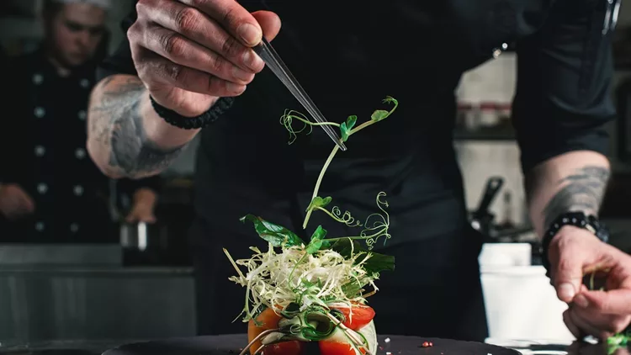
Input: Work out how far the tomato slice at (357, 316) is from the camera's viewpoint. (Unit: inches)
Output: 38.7 inches
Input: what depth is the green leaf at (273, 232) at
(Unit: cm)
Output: 101.1 centimetres
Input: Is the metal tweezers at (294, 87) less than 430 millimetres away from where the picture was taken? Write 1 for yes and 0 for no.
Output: 0
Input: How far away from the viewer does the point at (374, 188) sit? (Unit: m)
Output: 1.330 metres
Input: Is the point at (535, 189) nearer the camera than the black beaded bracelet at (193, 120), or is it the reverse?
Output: the black beaded bracelet at (193, 120)
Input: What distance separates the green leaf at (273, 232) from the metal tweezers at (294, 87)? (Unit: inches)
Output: 5.3 inches
